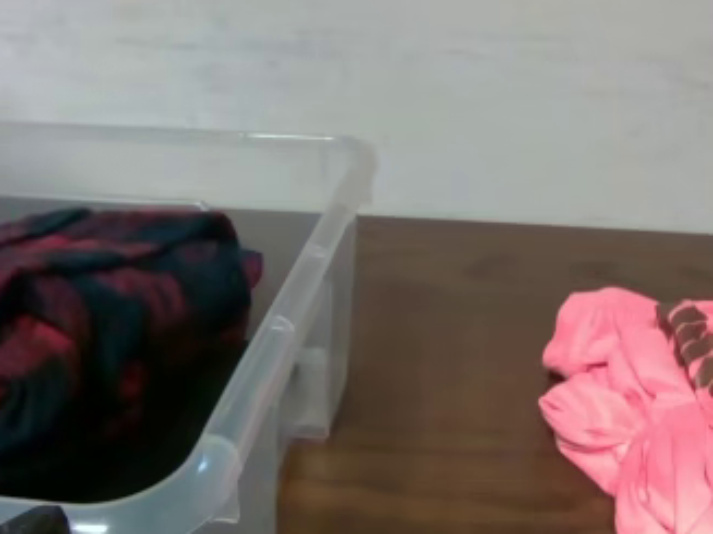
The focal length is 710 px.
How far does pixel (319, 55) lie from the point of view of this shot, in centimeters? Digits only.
57.9
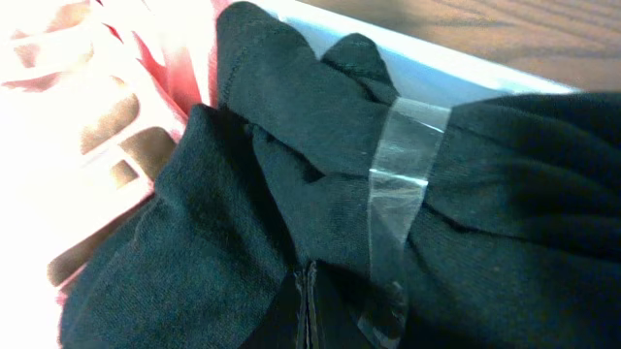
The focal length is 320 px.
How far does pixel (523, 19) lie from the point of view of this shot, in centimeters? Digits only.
22.5
